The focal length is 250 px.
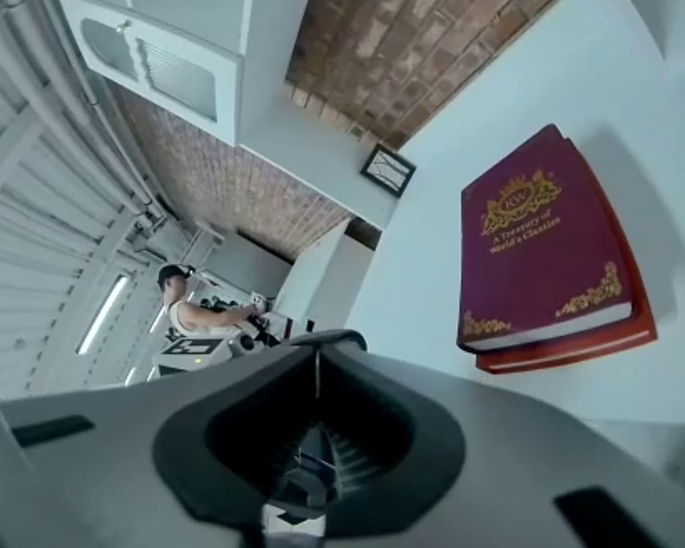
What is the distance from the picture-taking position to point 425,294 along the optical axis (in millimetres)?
478

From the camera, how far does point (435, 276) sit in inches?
18.68

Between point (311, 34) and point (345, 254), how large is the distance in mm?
1000

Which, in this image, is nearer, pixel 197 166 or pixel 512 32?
pixel 512 32

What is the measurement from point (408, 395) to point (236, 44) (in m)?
0.57

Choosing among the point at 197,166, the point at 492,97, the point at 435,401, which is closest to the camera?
the point at 435,401

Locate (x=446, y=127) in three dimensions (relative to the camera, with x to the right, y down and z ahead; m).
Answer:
(0.288, -0.380, 0.583)

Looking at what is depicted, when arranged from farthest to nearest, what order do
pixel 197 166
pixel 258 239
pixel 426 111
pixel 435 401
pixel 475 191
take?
pixel 258 239 → pixel 197 166 → pixel 426 111 → pixel 475 191 → pixel 435 401

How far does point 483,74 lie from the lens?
0.42 m

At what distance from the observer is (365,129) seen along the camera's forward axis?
0.80 m

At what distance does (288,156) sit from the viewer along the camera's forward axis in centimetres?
67.2

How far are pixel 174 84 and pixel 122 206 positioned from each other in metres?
3.12

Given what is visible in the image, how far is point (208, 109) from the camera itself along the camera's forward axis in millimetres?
513

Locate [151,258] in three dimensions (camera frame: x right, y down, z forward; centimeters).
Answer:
(-310.4, -15.8, 349.8)

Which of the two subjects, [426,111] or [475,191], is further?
[426,111]

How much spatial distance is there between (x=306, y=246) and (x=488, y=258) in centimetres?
202.1

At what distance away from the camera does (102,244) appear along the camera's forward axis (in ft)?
7.82

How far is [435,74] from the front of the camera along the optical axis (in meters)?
0.52

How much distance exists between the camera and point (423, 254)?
1.764 feet

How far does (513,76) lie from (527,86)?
0.04m

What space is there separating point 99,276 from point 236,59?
11.434 feet

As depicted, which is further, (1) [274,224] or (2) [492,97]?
(1) [274,224]

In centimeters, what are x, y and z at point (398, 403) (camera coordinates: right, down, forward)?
(1.7, 3.9, 7.3)
